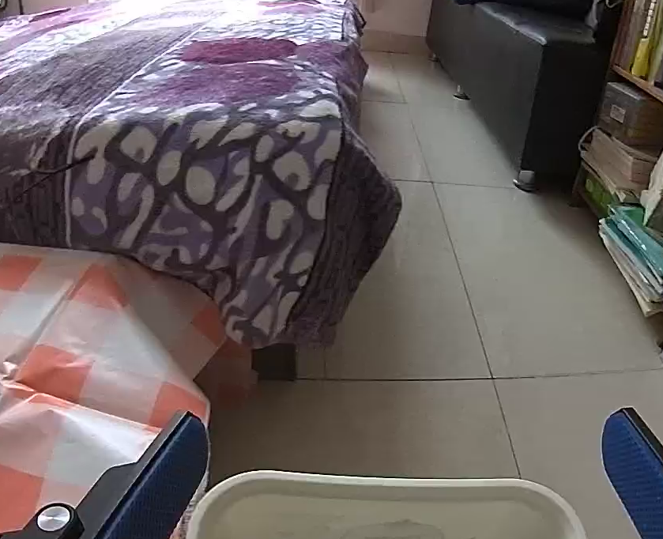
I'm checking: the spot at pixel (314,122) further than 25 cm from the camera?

yes

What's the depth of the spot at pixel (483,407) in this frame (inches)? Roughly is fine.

24

